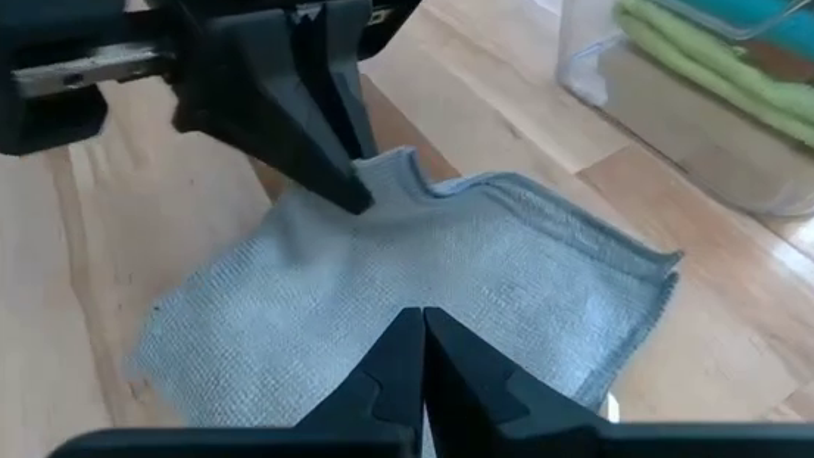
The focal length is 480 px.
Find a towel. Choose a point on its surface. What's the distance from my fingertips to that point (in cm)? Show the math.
Where the fingertips would meet: pixel (421, 328), depth ≈ 10.9 cm
Towel: pixel (476, 246), depth ≈ 20.9 cm
Ahead = object depth - fingertip depth = 20.9 - 10.9 = 10.0 cm
Right of the fingertips ≈ 3.3 cm
Down from the fingertips ≈ -1.9 cm
Straight-line distance = √(ahead² + right² + down²) = √(10.0² + 3.3² + (-1.9)²) = 10.7 cm
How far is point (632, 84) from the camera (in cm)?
26.7
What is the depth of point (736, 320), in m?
0.18
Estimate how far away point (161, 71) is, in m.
0.16
